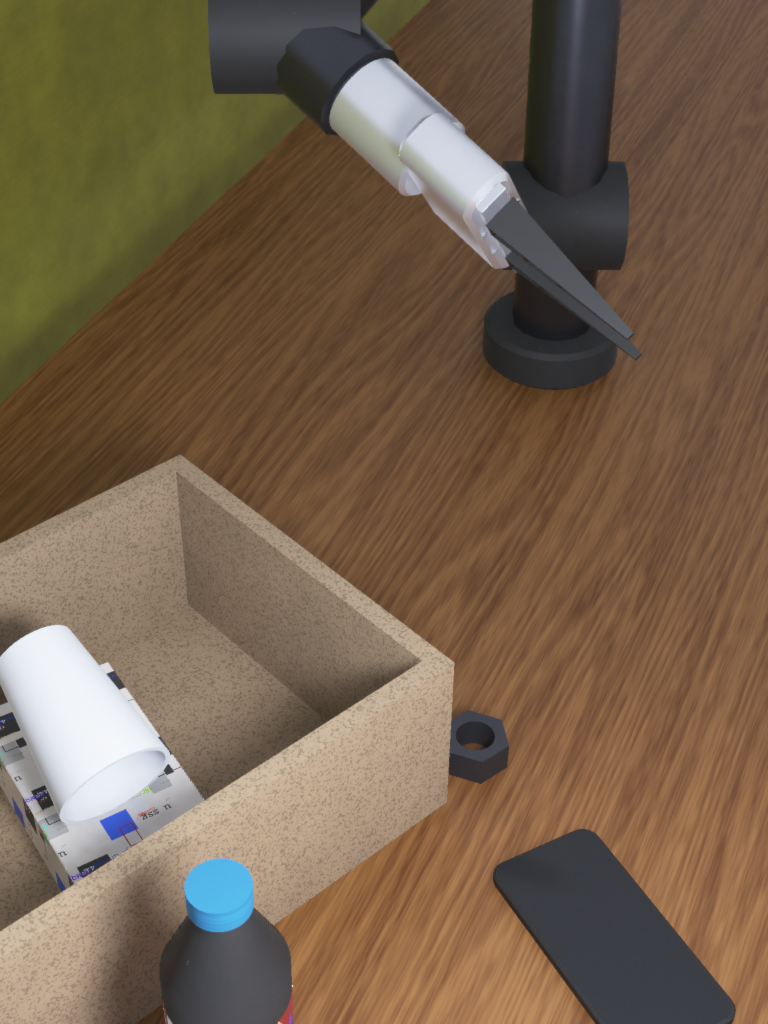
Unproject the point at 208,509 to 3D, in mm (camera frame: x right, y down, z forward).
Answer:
(-113, -2, 1042)

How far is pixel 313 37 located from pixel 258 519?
300 mm

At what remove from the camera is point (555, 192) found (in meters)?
1.254

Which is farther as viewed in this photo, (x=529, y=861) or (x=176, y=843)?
(x=529, y=861)

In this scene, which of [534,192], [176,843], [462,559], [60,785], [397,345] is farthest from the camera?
[397,345]

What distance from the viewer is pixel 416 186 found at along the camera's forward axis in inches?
39.79

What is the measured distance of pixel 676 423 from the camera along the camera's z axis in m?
1.305

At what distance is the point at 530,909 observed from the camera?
92.5cm

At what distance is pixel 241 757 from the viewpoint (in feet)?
3.342

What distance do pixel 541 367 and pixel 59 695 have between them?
56.9cm

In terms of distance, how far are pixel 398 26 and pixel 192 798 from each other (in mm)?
1476

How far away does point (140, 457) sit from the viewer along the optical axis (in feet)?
4.141

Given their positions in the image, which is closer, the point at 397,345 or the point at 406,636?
the point at 406,636

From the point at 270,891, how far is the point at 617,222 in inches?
24.09

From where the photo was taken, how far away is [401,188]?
3.286 ft

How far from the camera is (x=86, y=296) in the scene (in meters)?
1.590

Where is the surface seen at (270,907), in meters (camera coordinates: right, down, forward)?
(-0.064, 0.223, 0.912)

